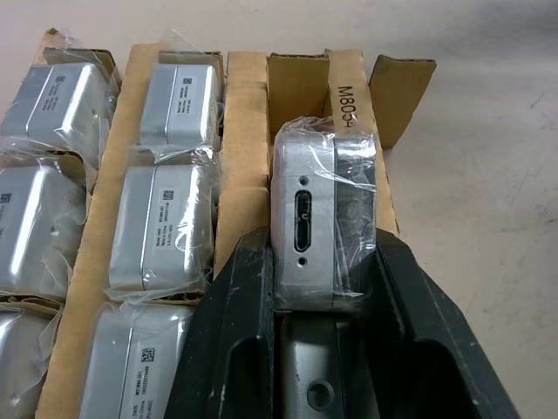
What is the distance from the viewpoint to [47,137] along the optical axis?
115 mm

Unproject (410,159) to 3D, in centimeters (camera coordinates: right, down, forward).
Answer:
(6.6, -2.6, 17.2)

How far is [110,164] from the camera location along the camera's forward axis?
12.2 cm

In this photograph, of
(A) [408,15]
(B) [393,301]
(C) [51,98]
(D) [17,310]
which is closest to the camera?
(B) [393,301]

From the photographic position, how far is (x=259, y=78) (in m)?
0.145

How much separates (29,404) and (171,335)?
0.040m

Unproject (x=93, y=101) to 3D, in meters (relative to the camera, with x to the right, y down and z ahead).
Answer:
(-0.069, -0.041, 0.128)

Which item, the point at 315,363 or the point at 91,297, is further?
the point at 91,297

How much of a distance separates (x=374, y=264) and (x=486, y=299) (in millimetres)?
90

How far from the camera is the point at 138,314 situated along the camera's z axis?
89 millimetres

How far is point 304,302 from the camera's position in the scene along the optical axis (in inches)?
3.02

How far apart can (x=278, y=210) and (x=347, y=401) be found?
4.3 cm

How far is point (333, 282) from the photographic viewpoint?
0.250 feet

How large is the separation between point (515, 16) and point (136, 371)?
30.4 centimetres

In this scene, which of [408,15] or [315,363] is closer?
[315,363]

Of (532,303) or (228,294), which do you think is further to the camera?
(532,303)

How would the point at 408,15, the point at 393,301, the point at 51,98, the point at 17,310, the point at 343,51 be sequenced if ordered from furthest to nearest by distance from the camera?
the point at 408,15 → the point at 343,51 → the point at 51,98 → the point at 17,310 → the point at 393,301

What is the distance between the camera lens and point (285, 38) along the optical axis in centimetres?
21.5

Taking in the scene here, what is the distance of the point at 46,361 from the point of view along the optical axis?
92mm

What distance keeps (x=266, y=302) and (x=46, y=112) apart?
110mm

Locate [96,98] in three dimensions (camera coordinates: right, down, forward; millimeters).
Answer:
(-68, -43, 129)

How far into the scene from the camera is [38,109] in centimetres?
12.1

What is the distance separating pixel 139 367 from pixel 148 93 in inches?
3.75
